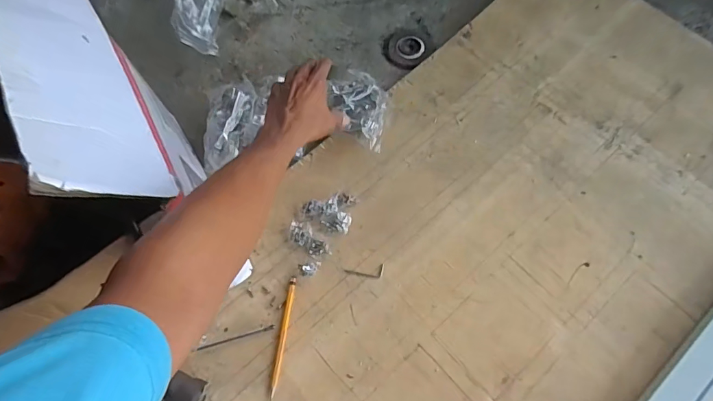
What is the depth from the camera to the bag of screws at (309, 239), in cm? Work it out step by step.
Edge pixels: (291, 223), (329, 253)
Physical size parallel to the image plane ≈ 6.8 cm
Apparent size = sqrt((329 - 291)^2 + (253 - 223)^2) = 48 px
Focal length ≈ 410 px
Depth = focal length * physical size / apparent size = 410 * 6.8 / 48 = 58.1 cm
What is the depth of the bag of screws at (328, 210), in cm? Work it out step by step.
Edge pixels: (303, 204), (355, 204)
Physical size parallel to the image plane ≈ 7.3 cm
Apparent size = 355 - 303 = 52 px
Depth = focal length * physical size / apparent size = 410 * 7.3 / 52 = 57.6 cm
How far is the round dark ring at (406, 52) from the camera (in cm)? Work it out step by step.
Edge pixels: (382, 49), (430, 49)
Physical size parallel to the image plane ≈ 8.3 cm
Apparent size = 430 - 382 = 48 px
Depth = focal length * physical size / apparent size = 410 * 8.3 / 48 = 70.9 cm
